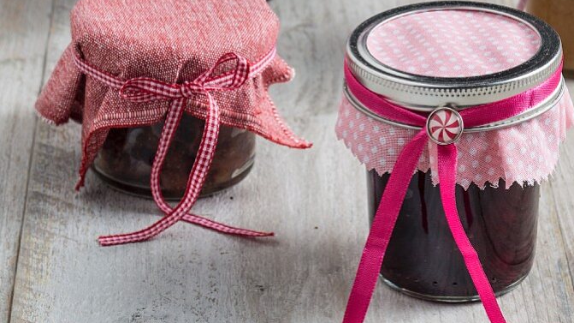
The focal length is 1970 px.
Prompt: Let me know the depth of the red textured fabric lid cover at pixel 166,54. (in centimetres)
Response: Estimated at 69.7 centimetres.

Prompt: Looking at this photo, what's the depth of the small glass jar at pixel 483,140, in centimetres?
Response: Estimated at 64.7 centimetres.

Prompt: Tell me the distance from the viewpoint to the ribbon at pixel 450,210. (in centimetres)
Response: About 64.5 centimetres from the camera.

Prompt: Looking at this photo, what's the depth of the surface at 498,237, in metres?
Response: It's 0.669 metres away.

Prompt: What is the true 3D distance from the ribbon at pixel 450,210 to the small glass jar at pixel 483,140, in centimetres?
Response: I get 2.6 centimetres.

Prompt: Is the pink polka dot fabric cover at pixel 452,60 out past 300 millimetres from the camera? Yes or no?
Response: yes

